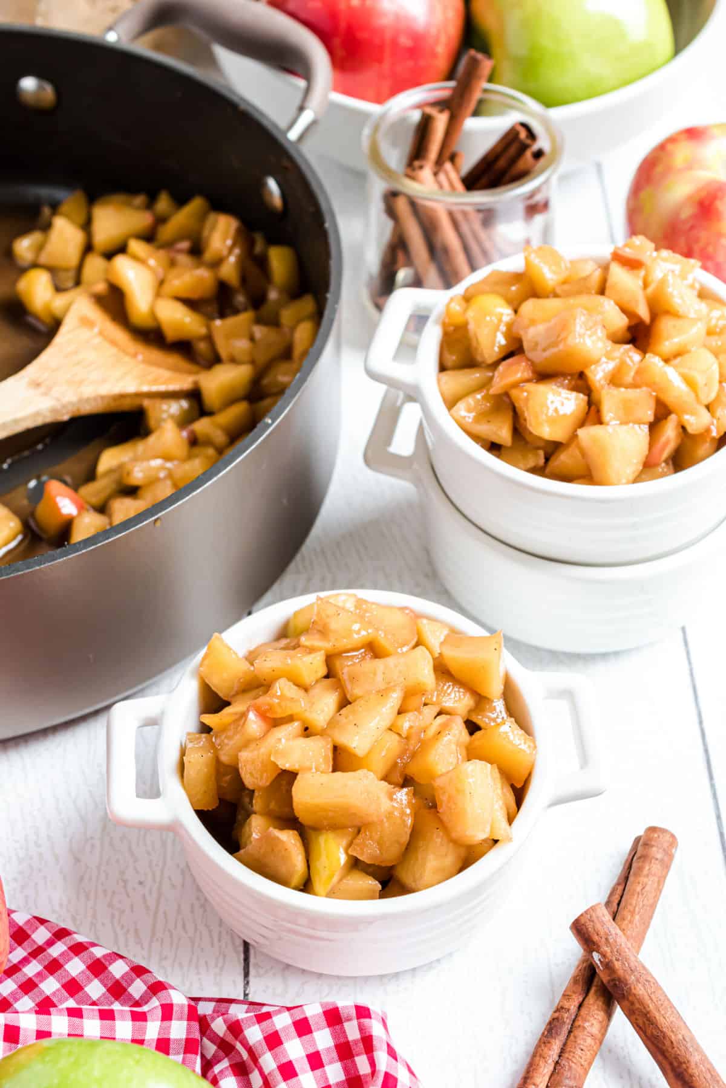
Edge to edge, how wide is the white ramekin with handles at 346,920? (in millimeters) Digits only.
103

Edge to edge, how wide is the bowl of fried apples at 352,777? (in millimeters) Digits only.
102

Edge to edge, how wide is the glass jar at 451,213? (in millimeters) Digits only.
73

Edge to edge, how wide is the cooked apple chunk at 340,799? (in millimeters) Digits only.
14

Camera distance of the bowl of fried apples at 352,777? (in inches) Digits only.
18.5

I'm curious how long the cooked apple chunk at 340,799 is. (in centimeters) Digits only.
2.5

